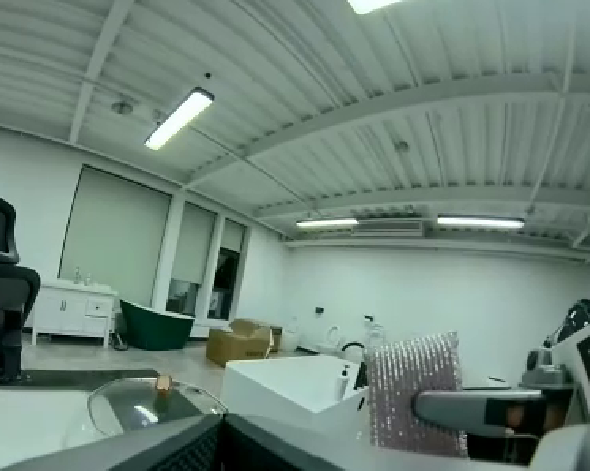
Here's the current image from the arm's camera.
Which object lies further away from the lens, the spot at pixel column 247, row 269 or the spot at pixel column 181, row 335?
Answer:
The spot at pixel column 247, row 269
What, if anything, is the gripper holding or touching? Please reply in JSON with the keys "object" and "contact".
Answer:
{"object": "silvery-pink pouch with a bubbly texture", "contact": "appears to be touching or held by the gripper finger"}
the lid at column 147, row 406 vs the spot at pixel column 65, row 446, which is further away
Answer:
The lid at column 147, row 406
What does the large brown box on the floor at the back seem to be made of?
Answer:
It seems to be made of cardboard.
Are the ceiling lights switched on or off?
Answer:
The ceiling lights are switched on.
